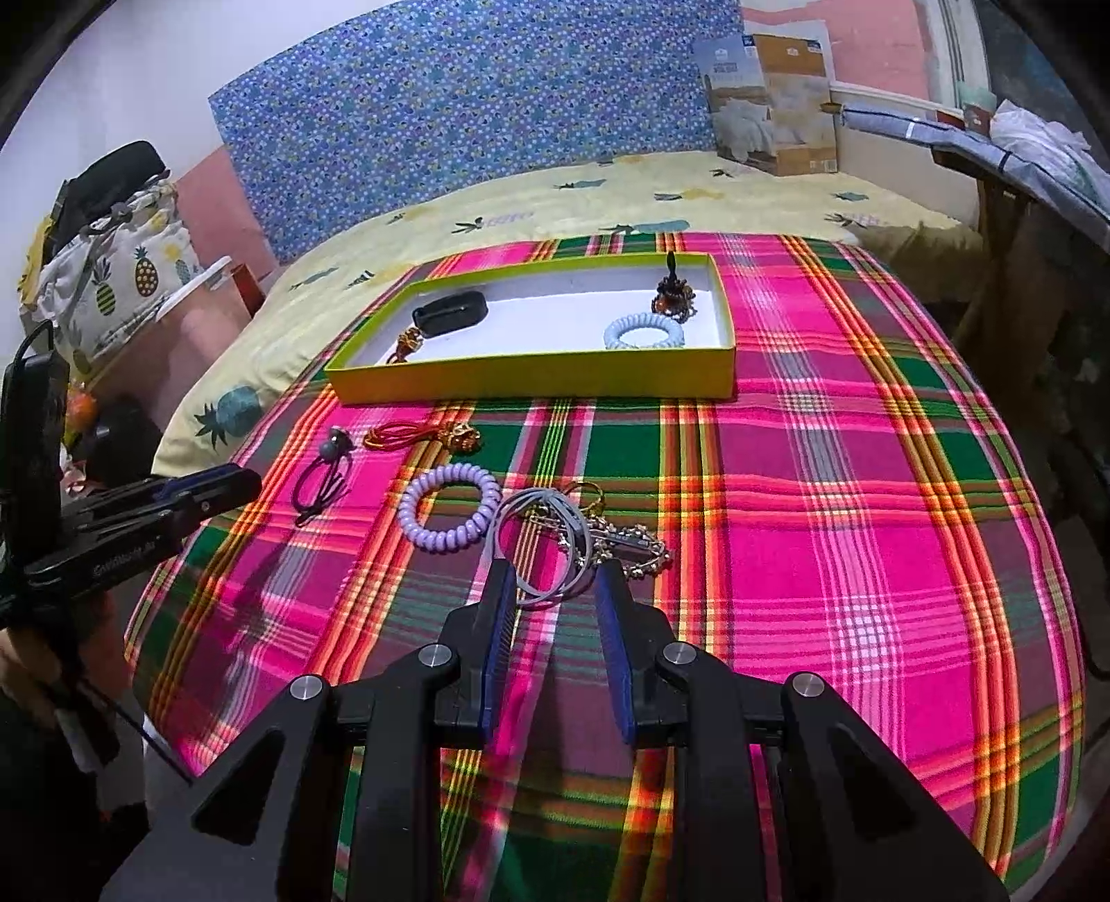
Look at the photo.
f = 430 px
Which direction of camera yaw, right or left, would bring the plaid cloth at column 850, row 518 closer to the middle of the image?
right

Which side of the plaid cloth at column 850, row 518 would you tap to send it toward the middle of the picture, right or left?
right

